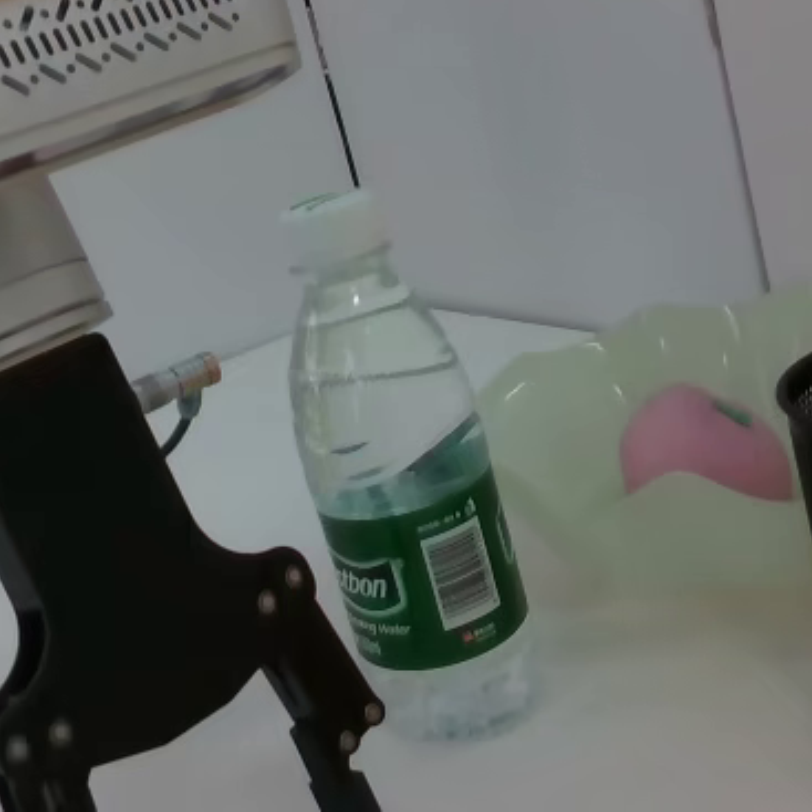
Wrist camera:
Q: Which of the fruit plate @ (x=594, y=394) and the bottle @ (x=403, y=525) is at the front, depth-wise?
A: That's the bottle.
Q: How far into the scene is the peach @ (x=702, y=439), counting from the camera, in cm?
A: The camera is 51.5 cm from the peach @ (x=702, y=439).
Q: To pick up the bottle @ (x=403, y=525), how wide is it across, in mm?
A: That'd be about 60 mm.
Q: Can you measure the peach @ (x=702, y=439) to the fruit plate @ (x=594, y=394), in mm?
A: Looks like 97 mm.
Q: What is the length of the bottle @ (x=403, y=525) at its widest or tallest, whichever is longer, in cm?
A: Around 18.1 cm long.
